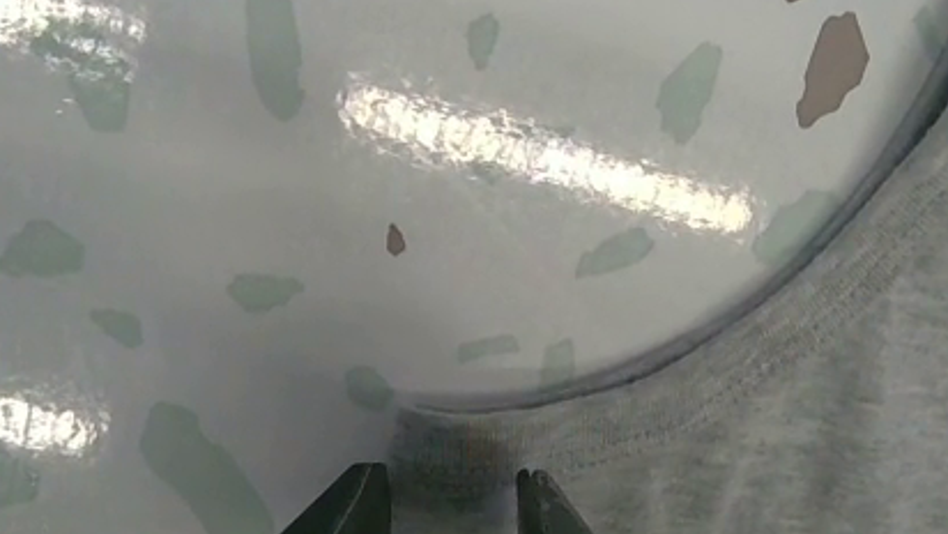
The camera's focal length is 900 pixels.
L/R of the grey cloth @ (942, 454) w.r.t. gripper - Right
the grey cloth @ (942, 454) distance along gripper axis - 2.6 centimetres
